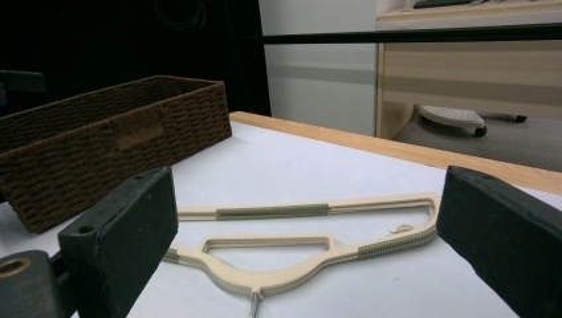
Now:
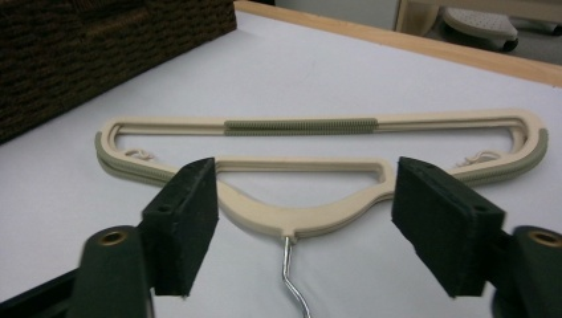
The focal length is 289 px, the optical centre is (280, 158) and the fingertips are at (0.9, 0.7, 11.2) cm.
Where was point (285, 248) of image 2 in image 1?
[253, 303]
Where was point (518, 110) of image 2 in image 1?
[431, 193]
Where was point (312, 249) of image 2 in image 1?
[275, 304]
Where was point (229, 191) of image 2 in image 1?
[216, 261]
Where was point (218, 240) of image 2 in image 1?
[205, 300]
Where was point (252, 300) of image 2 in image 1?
out of view
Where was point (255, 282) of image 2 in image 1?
out of view
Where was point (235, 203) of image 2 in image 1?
[218, 270]
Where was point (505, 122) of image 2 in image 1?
[422, 203]
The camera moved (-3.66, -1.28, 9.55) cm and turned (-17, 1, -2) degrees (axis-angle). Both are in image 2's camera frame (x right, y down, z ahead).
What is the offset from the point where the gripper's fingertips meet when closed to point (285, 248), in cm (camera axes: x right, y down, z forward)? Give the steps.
Same point in image 1: (253, 303)
Lens distortion: small
Without the rotation = (253, 303) rotated by (17, -1, 2) degrees = (247, 206)
Disparity in y = 206 - 248 = -42 px
Pixels from centre = 206 - 158 = 48 px
Depth = (focal length × move down - pixels from centre × move ahead) / disparity = (289 × (-1.28) - 48 × 9.55) / (-42) = (-369.92 - 458.4) / (-42) = -828.32 / (-42) = 19.7 cm
Right of the camera = (x - centre x) × depth / focal length = (285 - 280) × 19.7 / 289 = 0.3 cm
Down from the camera = (y - centre y) × depth / focal length = (248 - 158) × 19.7 / 289 = 6.1 cm
From the fingertips = (right, down, depth) - fingertips = (0.3, 6.1, 19.7) - (0.9, 0.7, 11.2) = (-0.6, 5.4, 8.5) cm
Between the fingers? no
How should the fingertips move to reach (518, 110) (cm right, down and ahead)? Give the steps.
Same point in image 1: (431, 193)
Lens distortion: small
Without the rotation = (431, 193) rotated by (17, -1, 2) degrees = (426, 112)
Disparity in x = 426 - 518 = -92 px
Pixels from centre = 426 - 280 = 146 px
Depth = (focal length × move right - pixels from centre × move ahead) / disparity = (289 × (-3.66) - 146 × 9.55) / (-92) = (-1057.74 - 1394.3) / (-92) = -2452.04 / (-92) = 26.7 cm
Right of the camera ≈ 22.3 cm
Down from the camera ≈ -4.5 cm
From the fingertips = (right, down, depth) - fingertips = (22.3, -4.5, 26.7) - (0.9, 0.7, 11.2) = (21.4, -5.2, 15.5) cm
Between the fingers? no
